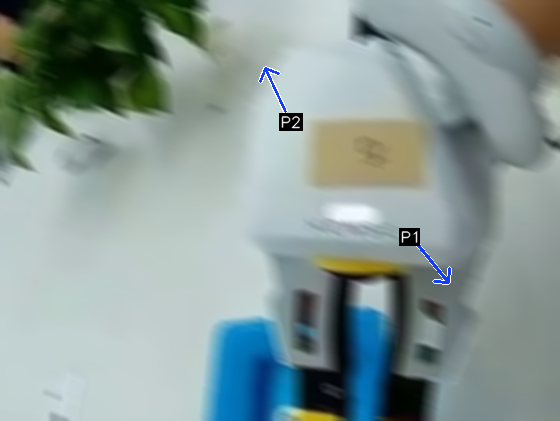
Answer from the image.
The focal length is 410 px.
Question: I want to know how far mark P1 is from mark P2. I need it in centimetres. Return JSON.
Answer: {"result_cm": 60.5}

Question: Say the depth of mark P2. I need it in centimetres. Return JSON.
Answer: {"result_cm": 67.5}

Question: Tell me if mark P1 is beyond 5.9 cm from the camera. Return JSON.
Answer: {"result": true}

